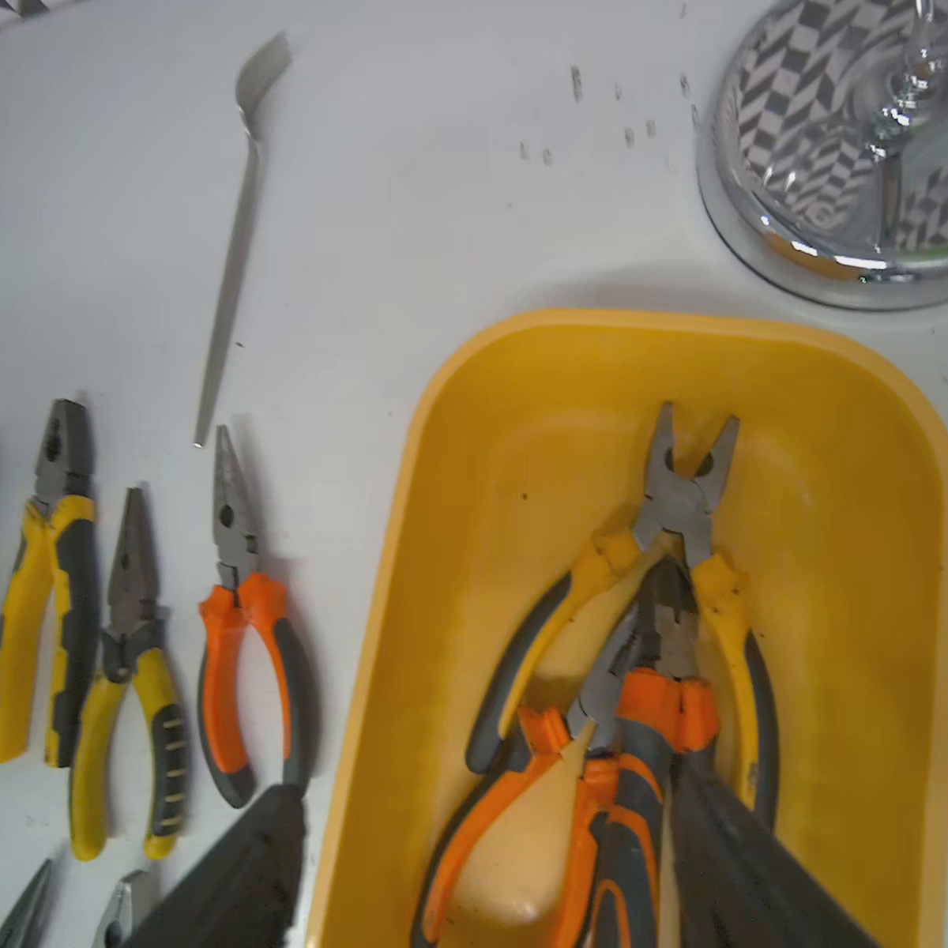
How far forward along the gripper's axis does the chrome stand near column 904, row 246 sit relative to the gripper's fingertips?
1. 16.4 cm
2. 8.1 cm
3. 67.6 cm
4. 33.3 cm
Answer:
1. 16.4 cm
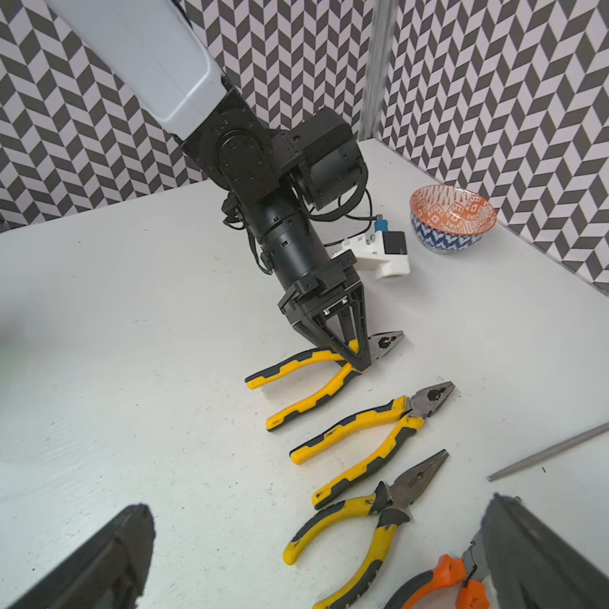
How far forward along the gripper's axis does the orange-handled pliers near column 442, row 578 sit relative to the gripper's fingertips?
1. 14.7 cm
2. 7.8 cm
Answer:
2. 7.8 cm
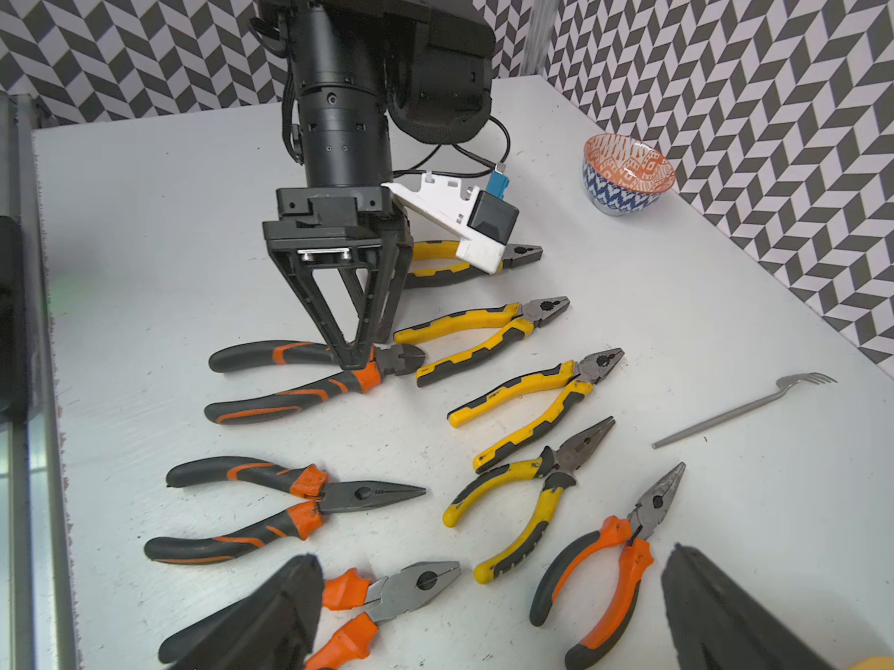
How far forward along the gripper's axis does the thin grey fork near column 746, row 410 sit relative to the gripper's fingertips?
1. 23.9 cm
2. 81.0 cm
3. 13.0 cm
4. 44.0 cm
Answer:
1. 23.9 cm
